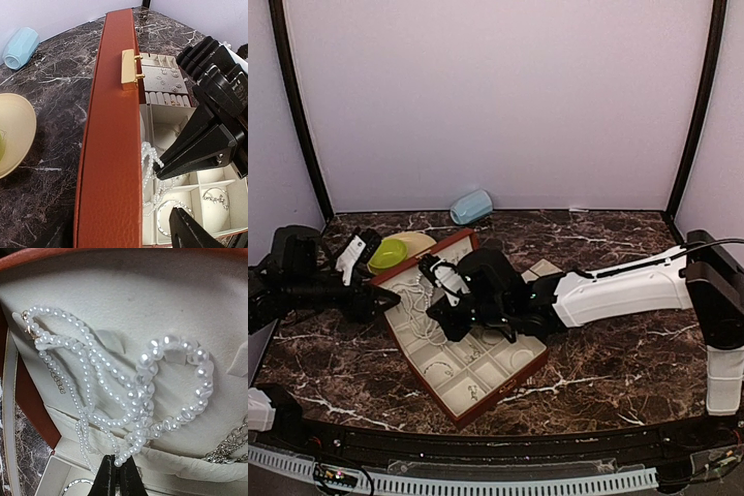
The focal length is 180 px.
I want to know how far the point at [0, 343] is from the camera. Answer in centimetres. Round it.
9
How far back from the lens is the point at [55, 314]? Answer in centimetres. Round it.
7
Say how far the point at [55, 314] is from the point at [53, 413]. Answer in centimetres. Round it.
10
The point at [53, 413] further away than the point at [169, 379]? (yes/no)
yes
